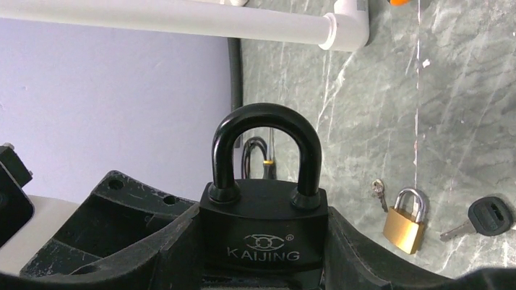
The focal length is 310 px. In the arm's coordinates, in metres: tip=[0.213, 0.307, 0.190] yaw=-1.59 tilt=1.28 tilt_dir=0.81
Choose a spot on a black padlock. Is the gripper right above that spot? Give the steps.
Black padlock: pixel (262, 215)
Going straight down, the gripper lands at: (506, 183)
Error right in the image ~ 0.025 m (measured in the arm's xy plane; from this camera angle, the point appears left of the landing spot)
Error up in the image ~ 0.006 m (measured in the arm's xy plane; from this camera angle, the point appears below the landing spot)
Image right, in the arm's axes = (cos(yaw), sin(yaw)) = (cos(-1.59), sin(-1.59)) = (-0.019, -1.000)
Image up, in the arm's axes = (-sin(yaw), cos(yaw)) = (1.000, -0.019)
Move = error right * image right + error up * image up = 0.025 * (-0.019, -1.000) + 0.006 * (1.000, -0.019) = (0.006, -0.025) m
Goal = tip + move = (0.213, 0.307) + (0.006, -0.025) = (0.219, 0.282) m
Distance to move = sqrt(0.006**2 + (-0.025)**2) = 0.026 m
Lined up (within 0.02 m)? 0.026 >= 0.02, so no
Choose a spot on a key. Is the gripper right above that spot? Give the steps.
Key: pixel (490, 216)
Going straight down, the gripper lands at: (506, 183)
Error right in the image ~ -0.006 m
Error up in the image ~ -0.025 m
Image right, in the arm's axes = (cos(yaw), sin(yaw)) = (cos(-1.59), sin(-1.59)) = (-0.019, -1.000)
Image up, in the arm's axes = (-sin(yaw), cos(yaw)) = (1.000, -0.019)
Move = error right * image right + error up * image up = -0.006 * (-0.019, -1.000) + (-0.025) * (1.000, -0.019) = (-0.025, 0.006) m
Goal = tip + move = (0.213, 0.307) + (-0.025, 0.006) = (0.188, 0.313) m
Distance to move = sqrt((-0.025)**2 + 0.006**2) = 0.026 m
Lined up (within 0.02 m)? 0.026 >= 0.02, so no
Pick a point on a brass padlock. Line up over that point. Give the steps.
Brass padlock: pixel (403, 229)
Going straight down, the gripper lands at: (506, 183)
Error right in the image ~ -0.077 m
Error up in the image ~ -0.057 m
Image right, in the arm's axes = (cos(yaw), sin(yaw)) = (cos(-1.59), sin(-1.59)) = (-0.019, -1.000)
Image up, in the arm's axes = (-sin(yaw), cos(yaw)) = (1.000, -0.019)
Move = error right * image right + error up * image up = -0.077 * (-0.019, -1.000) + (-0.057) * (1.000, -0.019) = (-0.056, 0.078) m
Goal = tip + move = (0.213, 0.307) + (-0.056, 0.078) = (0.157, 0.385) m
Distance to move = sqrt((-0.056)**2 + 0.078**2) = 0.096 m
Already lined up (within 0.02 m)? 0.096 >= 0.02, so no
